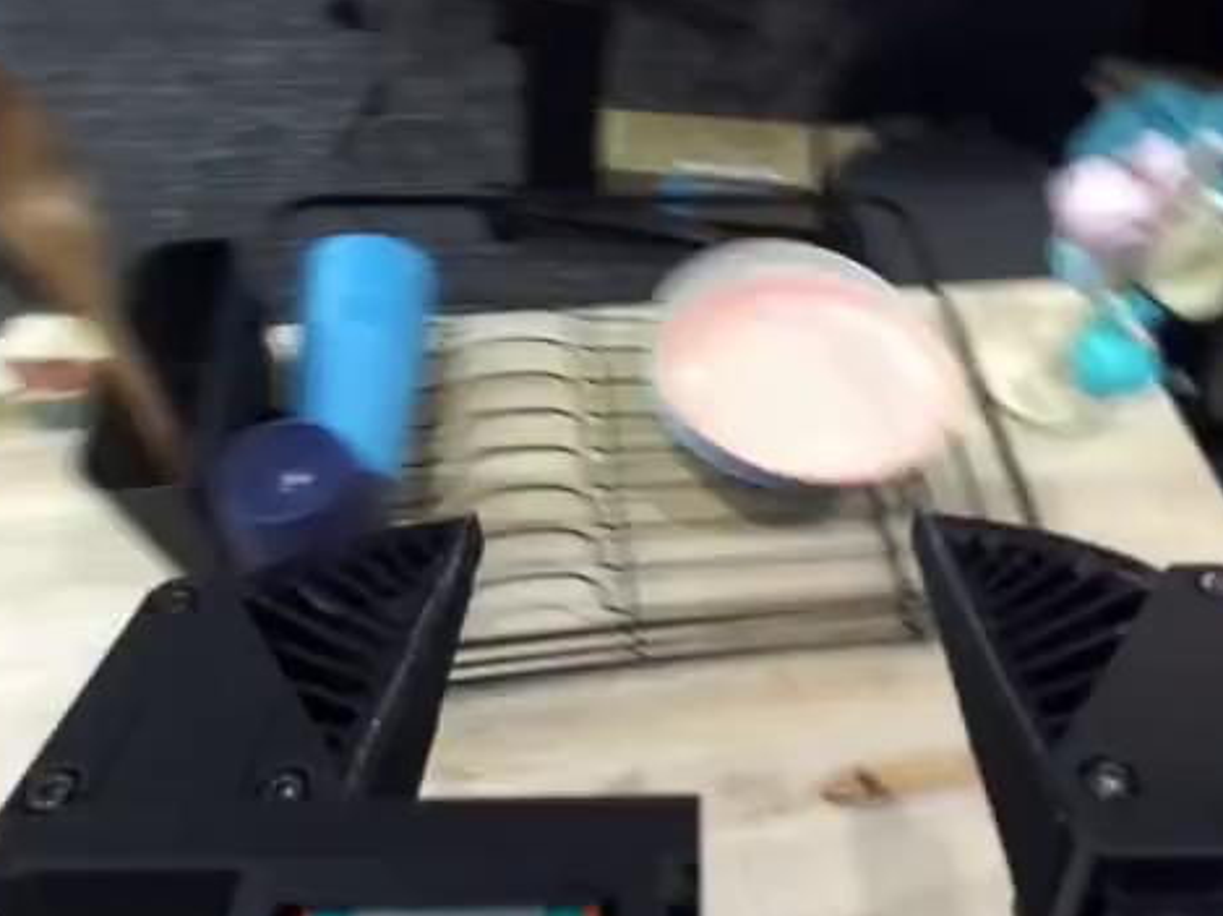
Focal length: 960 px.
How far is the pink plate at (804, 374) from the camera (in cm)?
57.9
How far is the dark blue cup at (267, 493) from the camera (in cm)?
36.1
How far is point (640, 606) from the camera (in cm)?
54.6
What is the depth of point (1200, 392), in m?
1.672
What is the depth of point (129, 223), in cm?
184.9
